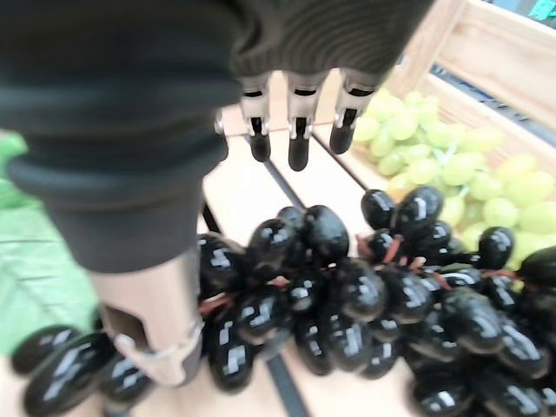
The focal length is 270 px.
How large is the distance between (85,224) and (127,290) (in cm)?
2.1

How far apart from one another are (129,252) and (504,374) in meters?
0.205

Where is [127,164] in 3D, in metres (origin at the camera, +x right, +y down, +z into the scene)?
(-0.029, -0.012, 0.059)

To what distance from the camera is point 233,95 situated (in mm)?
64

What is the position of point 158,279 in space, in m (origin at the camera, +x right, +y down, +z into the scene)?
(-0.029, 0.016, 0.075)

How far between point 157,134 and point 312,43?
2.21 inches

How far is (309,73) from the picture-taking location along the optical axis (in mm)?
98

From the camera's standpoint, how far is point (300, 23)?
0.075 metres

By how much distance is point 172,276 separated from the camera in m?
0.078

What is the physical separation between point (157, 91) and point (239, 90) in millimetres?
19

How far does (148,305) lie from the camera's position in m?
0.079

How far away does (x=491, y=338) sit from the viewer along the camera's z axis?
14.5 centimetres

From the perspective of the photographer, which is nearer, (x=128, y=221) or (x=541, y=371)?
(x=128, y=221)

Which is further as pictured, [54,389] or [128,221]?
[54,389]

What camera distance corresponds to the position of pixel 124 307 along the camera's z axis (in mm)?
79

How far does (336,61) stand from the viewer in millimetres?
91

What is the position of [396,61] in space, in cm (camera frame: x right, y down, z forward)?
(4.7, -5.7, 9.8)

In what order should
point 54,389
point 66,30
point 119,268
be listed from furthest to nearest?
point 54,389 → point 119,268 → point 66,30

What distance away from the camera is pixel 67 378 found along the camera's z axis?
0.133 meters

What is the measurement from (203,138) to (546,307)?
0.205 meters

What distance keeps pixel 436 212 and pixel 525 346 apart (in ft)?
0.283

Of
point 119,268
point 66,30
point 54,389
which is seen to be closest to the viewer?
point 66,30
